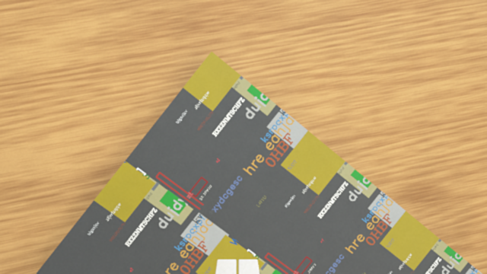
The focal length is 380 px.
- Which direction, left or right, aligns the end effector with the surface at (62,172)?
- left
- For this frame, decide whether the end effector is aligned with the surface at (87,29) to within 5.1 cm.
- no
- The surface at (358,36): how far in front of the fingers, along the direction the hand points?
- 12.3 cm
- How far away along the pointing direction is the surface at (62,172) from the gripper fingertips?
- 7.9 cm
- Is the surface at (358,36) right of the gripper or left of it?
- right
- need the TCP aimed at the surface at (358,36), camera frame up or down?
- up
